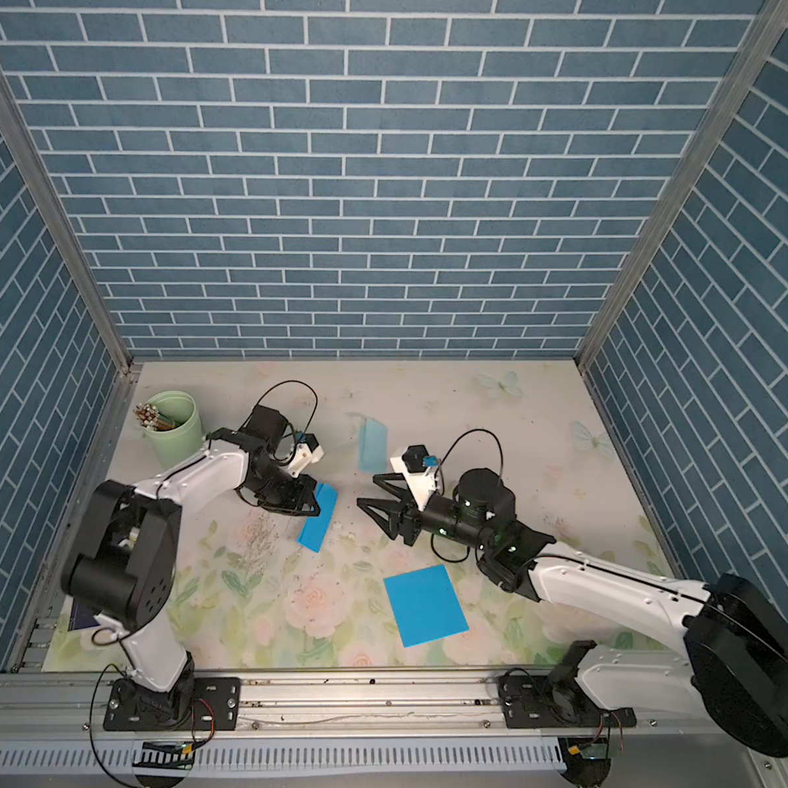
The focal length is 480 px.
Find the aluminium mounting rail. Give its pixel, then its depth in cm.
(435, 700), 76.0 cm
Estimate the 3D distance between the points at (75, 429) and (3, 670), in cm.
45.9
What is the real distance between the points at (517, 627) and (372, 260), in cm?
76.5
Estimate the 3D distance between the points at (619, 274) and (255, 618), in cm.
104.3
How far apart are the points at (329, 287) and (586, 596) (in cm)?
79.7
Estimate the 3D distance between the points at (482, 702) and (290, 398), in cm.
70.8
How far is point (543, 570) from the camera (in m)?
0.584
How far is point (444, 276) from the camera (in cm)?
107.9
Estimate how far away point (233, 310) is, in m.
1.152
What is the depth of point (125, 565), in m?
0.475
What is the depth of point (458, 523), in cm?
68.2
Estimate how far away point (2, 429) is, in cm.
81.4
